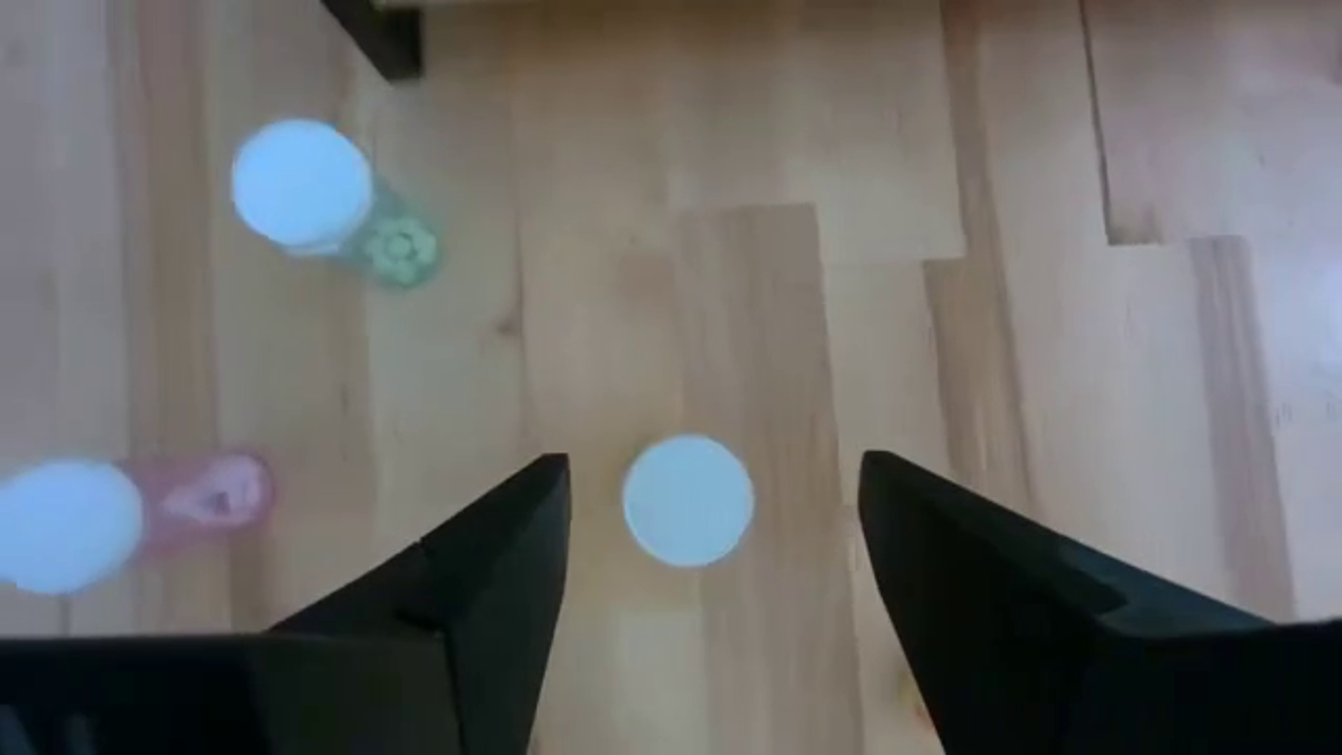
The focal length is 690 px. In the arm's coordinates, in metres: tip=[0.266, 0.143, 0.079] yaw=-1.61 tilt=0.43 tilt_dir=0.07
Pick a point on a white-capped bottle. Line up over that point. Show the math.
White-capped bottle: at (690, 502)
Going straight down, the gripper lands at: (723, 472)
Offset right in the picture ≈ -0.007 m
Offset up in the picture ≈ -0.006 m
Picture right, in the arm's axes = (cos(yaw), sin(yaw)) = (cos(-1.61), sin(-1.61)) = (-0.039, -0.999)
Picture up, in the arm's axes = (-sin(yaw), cos(yaw)) = (0.999, -0.039)
Move = offset right · picture right + offset up · picture up = -0.007 · (-0.039, -0.999) + (-0.006) · (0.999, -0.039) = (-0.006, 0.007) m
Goal = tip + move = (0.266, 0.143) + (-0.006, 0.007) = (0.260, 0.150) m
Length of the move = √((-0.006)² + 0.007²) = 0.009 m
Already lined up (within 0.02 m)? 0.009 < 0.02, so yes
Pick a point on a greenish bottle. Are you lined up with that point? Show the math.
Greenish bottle: at (302, 185)
Going straight down, the gripper lands at: (723, 472)
Offset right in the picture ≈ -0.085 m
Offset up in the picture ≈ 0.059 m
Picture right, in the arm's axes = (cos(yaw), sin(yaw)) = (cos(-1.61), sin(-1.61)) = (-0.039, -0.999)
Picture up, in the arm's axes = (-sin(yaw), cos(yaw)) = (0.999, -0.039)
Move = offset right · picture right + offset up · picture up = -0.085 · (-0.039, -0.999) + 0.059 · (0.999, -0.039) = (0.062, 0.083) m
Goal = tip + move = (0.266, 0.143) + (0.062, 0.083) = (0.328, 0.226) m
Length of the move = √(0.062² + 0.083²) = 0.104 m
Lined up (within 0.02 m)? 0.104 ≥ 0.02, so no
